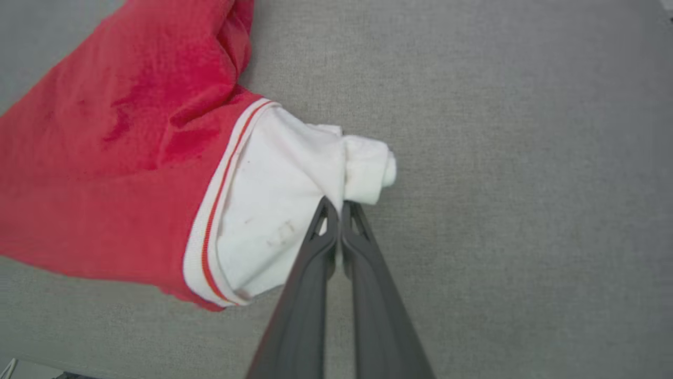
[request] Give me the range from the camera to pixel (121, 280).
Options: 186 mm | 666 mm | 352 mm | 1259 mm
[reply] 186 mm
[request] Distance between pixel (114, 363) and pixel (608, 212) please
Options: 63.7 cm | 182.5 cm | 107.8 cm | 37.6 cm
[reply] 37.6 cm
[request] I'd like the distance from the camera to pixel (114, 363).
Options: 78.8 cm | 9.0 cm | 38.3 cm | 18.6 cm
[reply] 18.6 cm
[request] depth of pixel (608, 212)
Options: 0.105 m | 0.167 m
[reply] 0.167 m
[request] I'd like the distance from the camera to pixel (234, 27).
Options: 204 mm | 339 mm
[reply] 204 mm
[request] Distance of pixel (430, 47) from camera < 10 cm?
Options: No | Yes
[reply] No
